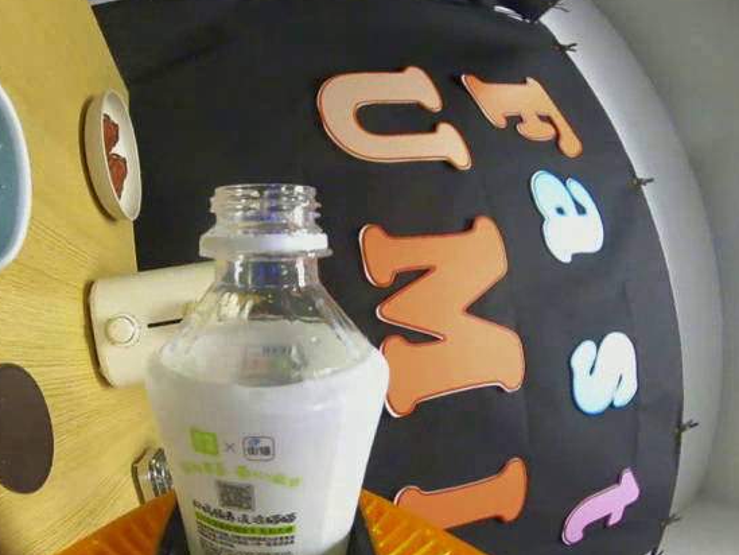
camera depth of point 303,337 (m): 0.09
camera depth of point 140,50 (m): 0.68
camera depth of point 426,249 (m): 0.75
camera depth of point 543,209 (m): 0.87
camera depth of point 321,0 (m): 0.83
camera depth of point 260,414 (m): 0.08
